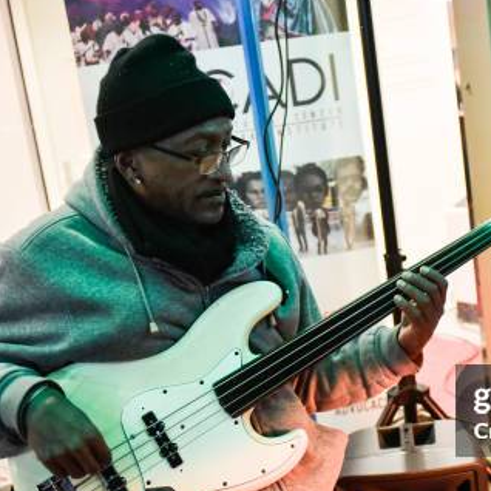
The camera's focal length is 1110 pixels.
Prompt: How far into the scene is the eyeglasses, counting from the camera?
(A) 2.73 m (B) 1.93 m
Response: B

